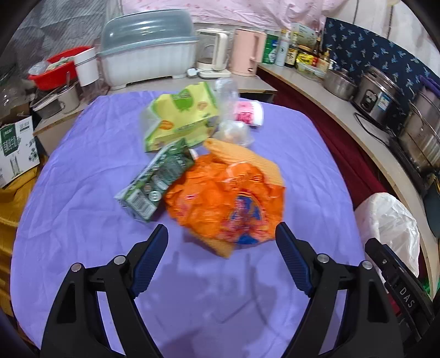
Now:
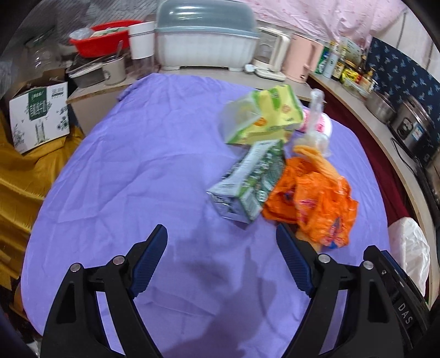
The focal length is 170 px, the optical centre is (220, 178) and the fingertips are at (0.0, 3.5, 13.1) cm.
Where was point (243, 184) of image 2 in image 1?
[130, 188]
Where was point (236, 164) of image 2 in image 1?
[142, 170]
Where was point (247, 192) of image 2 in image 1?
[133, 194]
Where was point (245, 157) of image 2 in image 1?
[151, 161]
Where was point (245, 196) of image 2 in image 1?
[131, 197]
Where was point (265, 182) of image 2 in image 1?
[159, 183]
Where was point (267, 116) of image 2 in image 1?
[172, 118]
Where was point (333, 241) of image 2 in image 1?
[248, 236]
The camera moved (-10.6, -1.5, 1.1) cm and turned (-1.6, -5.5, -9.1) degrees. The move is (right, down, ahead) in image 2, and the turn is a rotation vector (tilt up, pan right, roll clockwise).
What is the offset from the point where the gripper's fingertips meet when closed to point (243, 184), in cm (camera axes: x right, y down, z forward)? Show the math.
In image 1: (130, 188)
Lens distortion: too large to triangulate
Depth by eye ≈ 16.7 cm
Right of the camera = (x − centre x) × depth ÷ focal length = (243 − 220) × 16.7 ÷ 170 = 2.3 cm
Down from the camera = (y − centre y) × depth ÷ focal length = (184 − 178) × 16.7 ÷ 170 = 0.6 cm
Offset = (right, down, depth) − fingertips = (2.3, 0.6, 16.7) − (0.0, 3.5, 13.1) = (2.3, -2.9, 3.6) cm
Between the fingers? no
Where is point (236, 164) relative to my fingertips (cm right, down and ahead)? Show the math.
In image 1: (142, 170)
Lens distortion: too large to triangulate
Depth by eye ≈ 21.6 cm
Right of the camera = (x − centre x) × depth ÷ focal length = (236 − 220) × 21.6 ÷ 170 = 2.0 cm
Down from the camera = (y − centre y) × depth ÷ focal length = (164 − 178) × 21.6 ÷ 170 = -1.8 cm
Offset = (right, down, depth) − fingertips = (2.0, -1.8, 21.6) − (0.0, 3.5, 13.1) = (2.0, -5.3, 8.5) cm
Between the fingers? no
